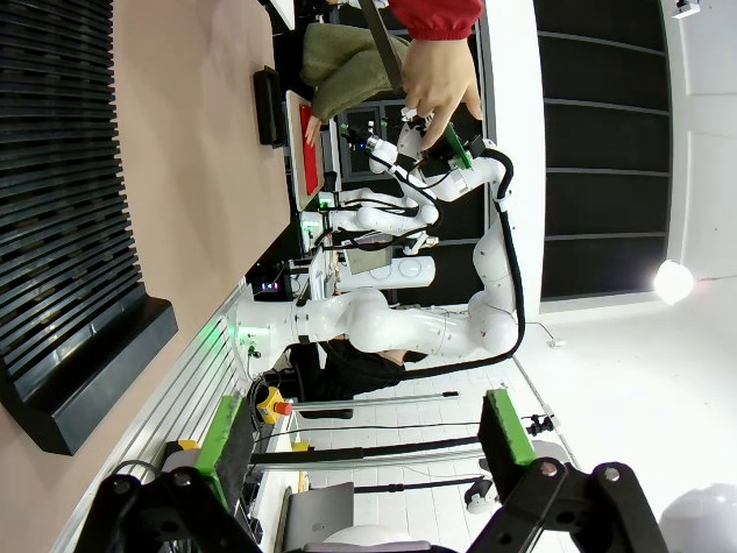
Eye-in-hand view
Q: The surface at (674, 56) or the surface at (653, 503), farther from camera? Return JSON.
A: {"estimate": "surface at (674, 56)"}
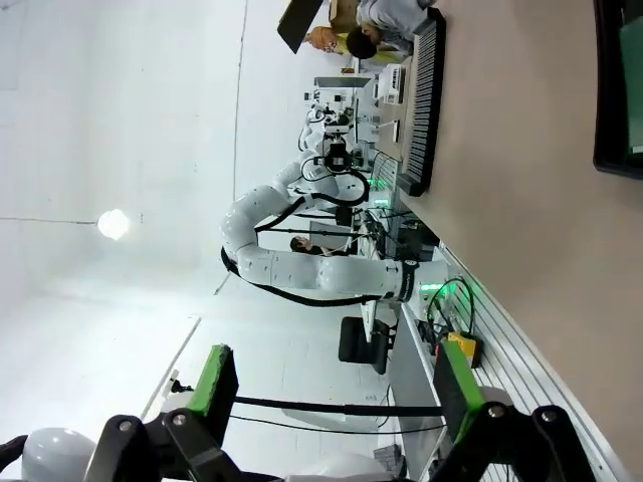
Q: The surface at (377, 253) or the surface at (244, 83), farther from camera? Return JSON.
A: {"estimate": "surface at (244, 83)"}
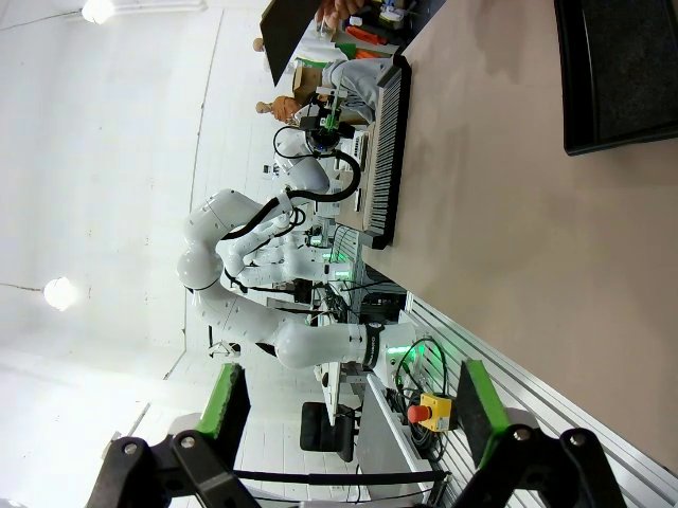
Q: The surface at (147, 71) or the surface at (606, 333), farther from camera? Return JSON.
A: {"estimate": "surface at (147, 71)"}
